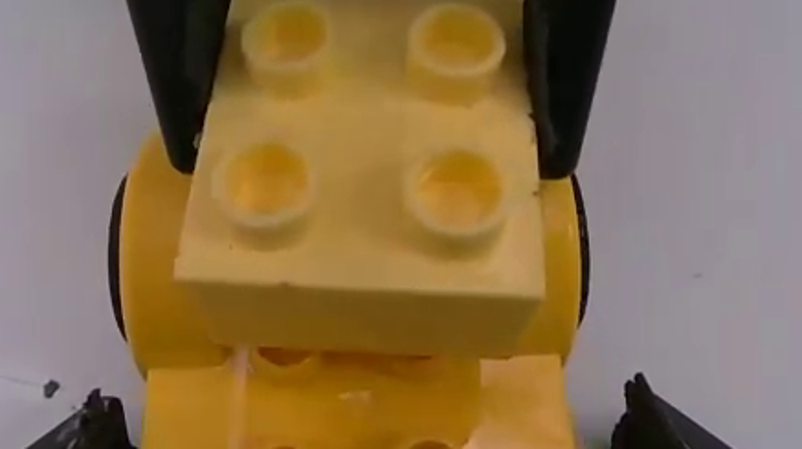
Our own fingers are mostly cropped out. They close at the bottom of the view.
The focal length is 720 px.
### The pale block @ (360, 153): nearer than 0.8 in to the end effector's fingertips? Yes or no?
no

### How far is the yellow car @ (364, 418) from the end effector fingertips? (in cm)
1.1

